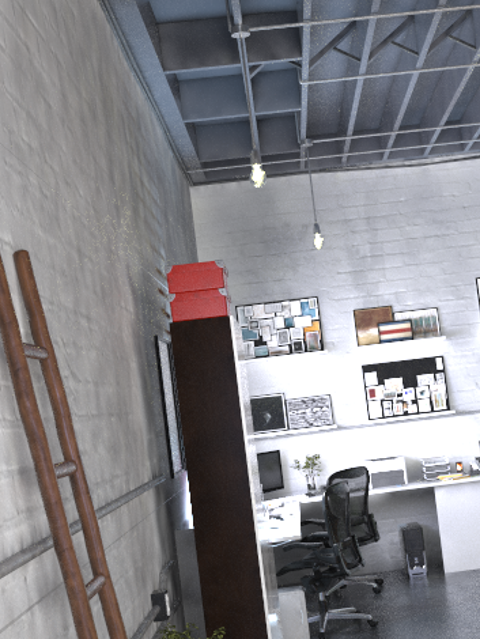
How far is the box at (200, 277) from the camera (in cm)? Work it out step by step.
Edge pixels: (166, 279), (225, 273)
Real size ~ 27.7 cm
Size in the image = sqrt((225 - 166)**2 + (279 - 273)**2) = 59 px
Focal length ~ 1210 px
Distance from the camera = focal length * real size / size in the image = 1210 * 27.7 / 59 = 568.1 cm
